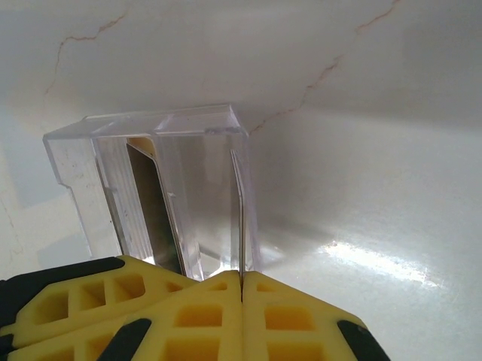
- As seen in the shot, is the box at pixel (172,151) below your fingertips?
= no
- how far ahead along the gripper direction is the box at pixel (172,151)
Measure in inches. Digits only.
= 3.3
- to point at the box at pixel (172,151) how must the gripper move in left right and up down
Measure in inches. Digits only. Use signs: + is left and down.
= (1.5, -0.5)
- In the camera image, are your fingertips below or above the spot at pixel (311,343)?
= above
